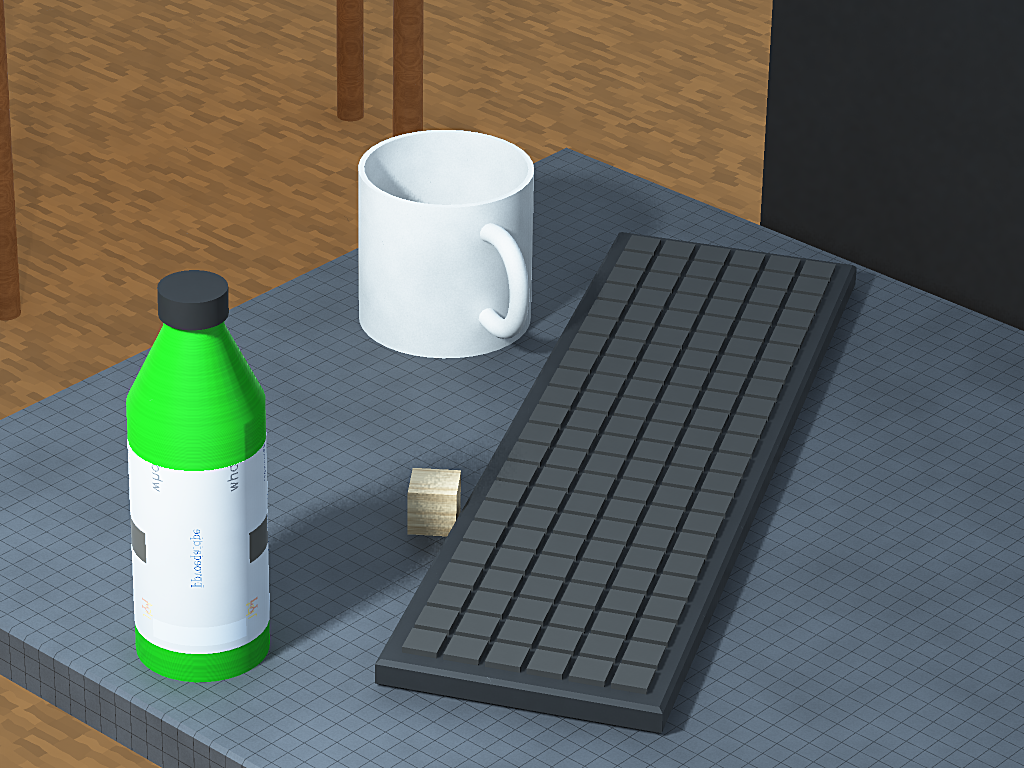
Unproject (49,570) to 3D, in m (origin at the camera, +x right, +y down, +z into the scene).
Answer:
(-0.214, 0.086, 1.708)

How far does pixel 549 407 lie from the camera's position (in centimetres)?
181.4

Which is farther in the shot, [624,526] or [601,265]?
[601,265]

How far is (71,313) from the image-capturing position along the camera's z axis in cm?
346.4

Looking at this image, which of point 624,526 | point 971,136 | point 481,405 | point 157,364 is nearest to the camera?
point 157,364

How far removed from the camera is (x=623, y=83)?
3.93m

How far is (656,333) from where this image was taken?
1.88 metres

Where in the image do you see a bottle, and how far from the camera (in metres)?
(198,492), 1.583 metres

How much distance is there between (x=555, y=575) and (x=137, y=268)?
1.91m

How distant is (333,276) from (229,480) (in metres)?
0.39

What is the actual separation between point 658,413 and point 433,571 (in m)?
0.18

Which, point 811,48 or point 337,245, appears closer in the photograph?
point 811,48

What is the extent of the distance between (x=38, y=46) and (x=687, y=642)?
8.091 feet

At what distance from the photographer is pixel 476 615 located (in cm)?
165.0

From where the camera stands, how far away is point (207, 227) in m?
3.62

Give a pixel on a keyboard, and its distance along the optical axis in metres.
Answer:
[623,486], 1.750 metres

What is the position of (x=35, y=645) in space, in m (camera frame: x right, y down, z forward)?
(-0.213, 0.117, 1.656)

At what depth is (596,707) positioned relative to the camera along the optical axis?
63.09 inches

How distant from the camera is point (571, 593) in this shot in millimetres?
1668
